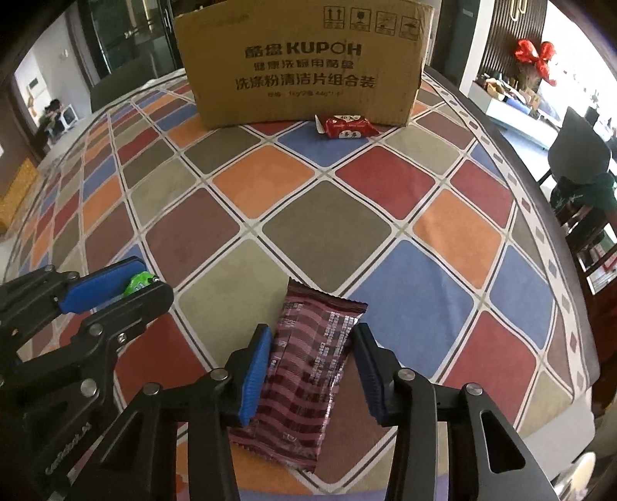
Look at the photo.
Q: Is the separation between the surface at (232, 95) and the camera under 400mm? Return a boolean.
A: true
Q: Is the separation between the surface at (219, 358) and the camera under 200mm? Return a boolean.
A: true
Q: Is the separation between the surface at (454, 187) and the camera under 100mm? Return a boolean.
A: false
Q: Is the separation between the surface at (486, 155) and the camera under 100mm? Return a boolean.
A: false
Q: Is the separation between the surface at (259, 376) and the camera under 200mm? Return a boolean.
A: true
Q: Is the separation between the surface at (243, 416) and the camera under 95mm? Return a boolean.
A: true
